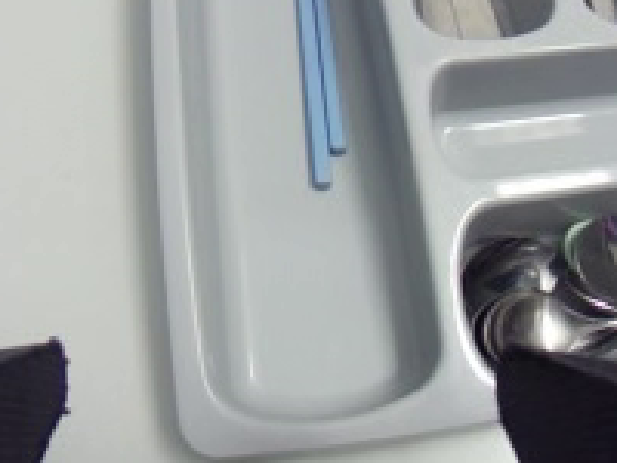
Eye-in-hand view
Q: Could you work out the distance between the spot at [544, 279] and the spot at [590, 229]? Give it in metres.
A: The spot at [590, 229] lies at a distance from the spot at [544, 279] of about 0.024m.
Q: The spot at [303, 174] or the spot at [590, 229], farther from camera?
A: Of the spot at [303, 174] and the spot at [590, 229], the one sitting further away is the spot at [303, 174].
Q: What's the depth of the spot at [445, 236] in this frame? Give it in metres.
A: From the look of it, the spot at [445, 236] is 0.217m from the camera.
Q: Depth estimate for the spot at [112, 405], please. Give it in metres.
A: The distance between the lens and the spot at [112, 405] is 0.243m.
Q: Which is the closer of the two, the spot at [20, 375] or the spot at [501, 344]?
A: In this photo, of the spot at [20, 375] and the spot at [501, 344], the one closer to the camera is the spot at [20, 375].
